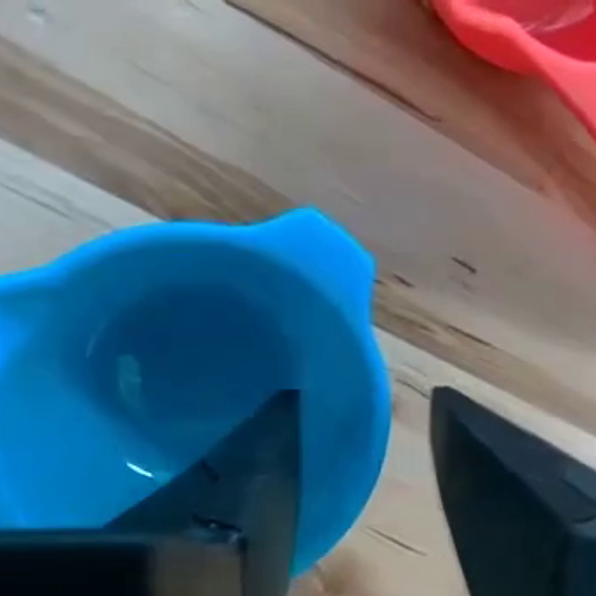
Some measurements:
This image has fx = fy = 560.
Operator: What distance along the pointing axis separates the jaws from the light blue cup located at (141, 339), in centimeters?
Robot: 0.8 cm
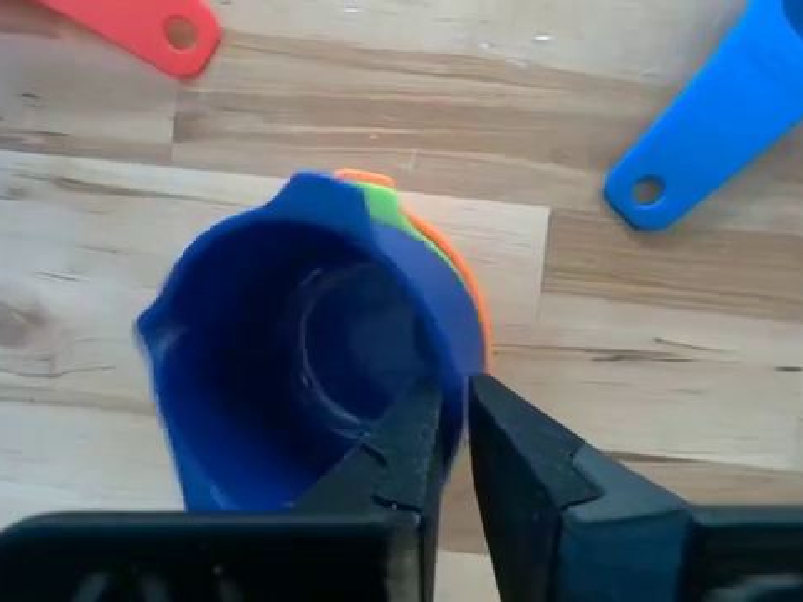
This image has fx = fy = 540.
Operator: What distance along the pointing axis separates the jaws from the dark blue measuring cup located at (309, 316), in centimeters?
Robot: 5.7 cm
